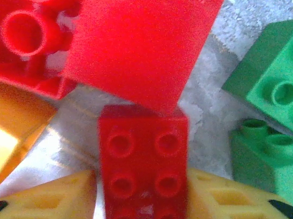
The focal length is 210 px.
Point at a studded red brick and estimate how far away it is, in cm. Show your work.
Pixel: (143, 169)
Opposite edges: (100, 166), (186, 166)
Apparent size = 186 - 100 = 86 px
True size ≈ 3.2 cm
Distance = focal length * true size / apparent size = 210 * 3.2 / 86 = 7.8 cm
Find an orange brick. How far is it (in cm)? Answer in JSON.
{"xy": [1, 148], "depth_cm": 6.0}
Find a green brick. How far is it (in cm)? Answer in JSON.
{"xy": [274, 78], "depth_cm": 6.9}
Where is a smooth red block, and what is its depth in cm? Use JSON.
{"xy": [143, 36], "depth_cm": 5.3}
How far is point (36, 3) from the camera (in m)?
0.073
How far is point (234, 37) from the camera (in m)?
0.084
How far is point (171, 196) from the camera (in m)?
0.076
